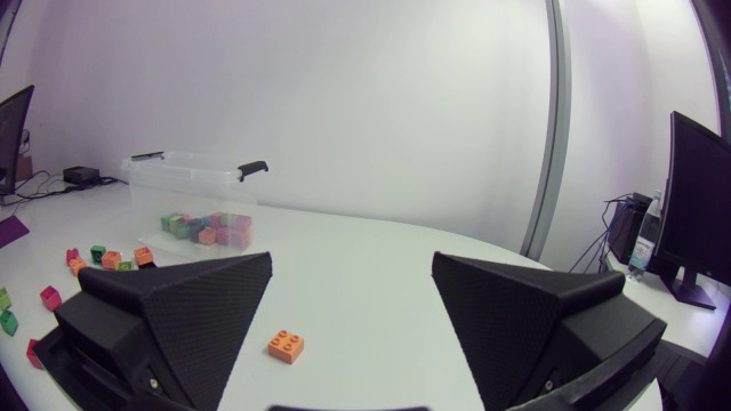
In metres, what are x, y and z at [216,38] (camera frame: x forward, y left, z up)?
(0.674, 0.469, 0.522)

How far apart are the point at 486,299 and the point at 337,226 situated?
64.2 centimetres

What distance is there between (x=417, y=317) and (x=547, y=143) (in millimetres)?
587

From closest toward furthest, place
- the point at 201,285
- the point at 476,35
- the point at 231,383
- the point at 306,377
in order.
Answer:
the point at 201,285, the point at 231,383, the point at 306,377, the point at 476,35

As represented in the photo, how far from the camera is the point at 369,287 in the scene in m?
0.430

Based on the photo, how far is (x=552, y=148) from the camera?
0.553 metres

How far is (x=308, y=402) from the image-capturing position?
19.3cm

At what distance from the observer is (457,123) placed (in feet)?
2.505

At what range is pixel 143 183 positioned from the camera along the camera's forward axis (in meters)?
0.363

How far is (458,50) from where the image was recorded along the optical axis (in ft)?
2.319

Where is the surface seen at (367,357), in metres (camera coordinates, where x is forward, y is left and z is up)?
(0.267, -0.015, -0.199)

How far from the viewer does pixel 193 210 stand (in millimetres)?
373

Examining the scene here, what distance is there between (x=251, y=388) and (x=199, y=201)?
0.293m

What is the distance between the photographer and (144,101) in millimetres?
709

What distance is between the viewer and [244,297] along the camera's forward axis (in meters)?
0.077

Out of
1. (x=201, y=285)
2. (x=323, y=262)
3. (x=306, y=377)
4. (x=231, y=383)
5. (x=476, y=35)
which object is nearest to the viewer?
(x=201, y=285)

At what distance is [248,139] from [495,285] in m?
0.817

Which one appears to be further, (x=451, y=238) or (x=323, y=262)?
(x=451, y=238)

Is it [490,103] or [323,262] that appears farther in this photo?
[490,103]

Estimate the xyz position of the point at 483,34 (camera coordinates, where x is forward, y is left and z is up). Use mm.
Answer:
(691, -440, 540)

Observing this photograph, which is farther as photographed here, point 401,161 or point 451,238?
point 401,161

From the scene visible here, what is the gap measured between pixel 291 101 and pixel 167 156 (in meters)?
0.400

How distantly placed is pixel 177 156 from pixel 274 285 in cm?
39.9
